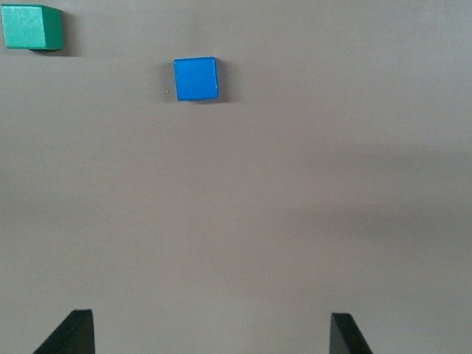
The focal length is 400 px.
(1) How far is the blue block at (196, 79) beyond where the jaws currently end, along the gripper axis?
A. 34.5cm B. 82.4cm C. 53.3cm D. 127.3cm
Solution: A
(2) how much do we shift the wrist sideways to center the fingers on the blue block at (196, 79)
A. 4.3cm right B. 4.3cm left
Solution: B
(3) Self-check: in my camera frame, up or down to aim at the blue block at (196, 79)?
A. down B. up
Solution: B
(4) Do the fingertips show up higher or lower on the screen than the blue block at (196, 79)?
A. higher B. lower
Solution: B
